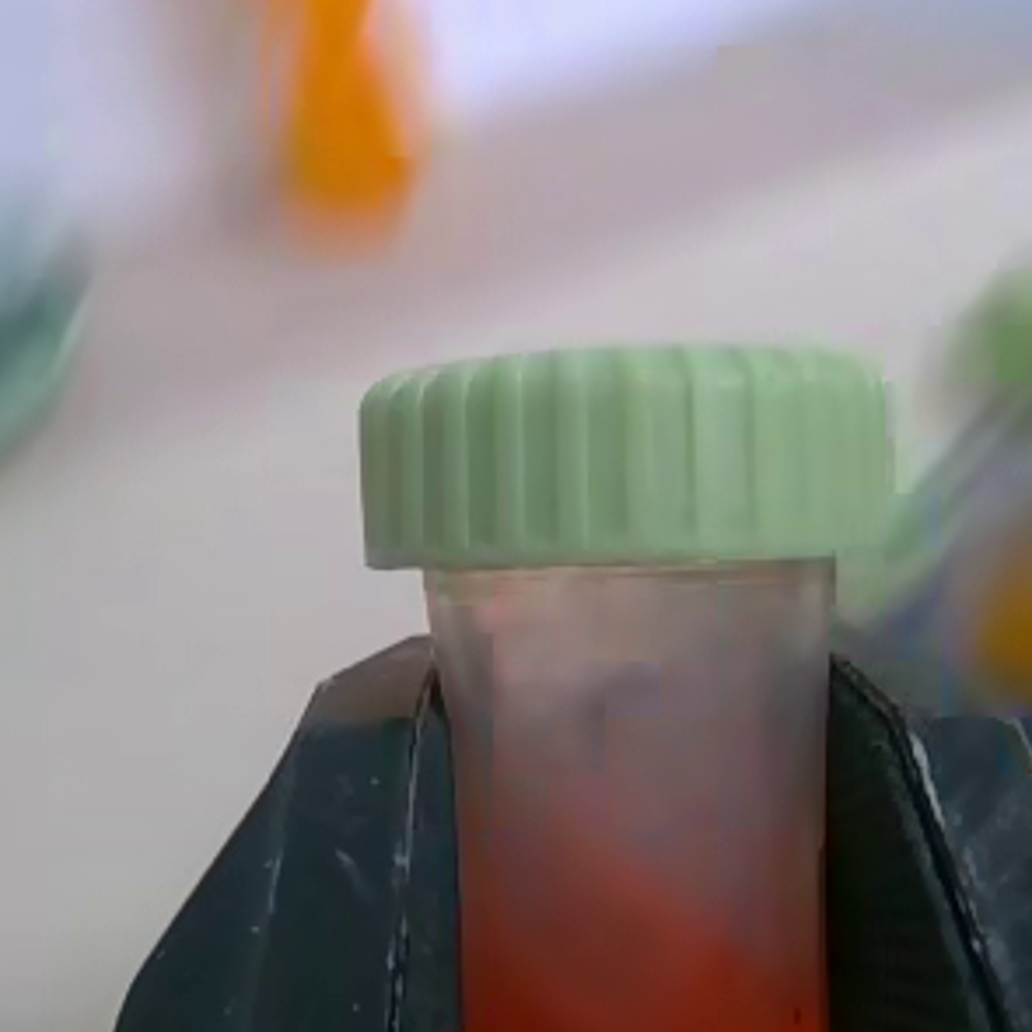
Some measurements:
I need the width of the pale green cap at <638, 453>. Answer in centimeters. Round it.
1
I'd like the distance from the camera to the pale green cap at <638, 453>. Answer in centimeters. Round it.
8
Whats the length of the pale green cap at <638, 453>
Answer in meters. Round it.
0.03
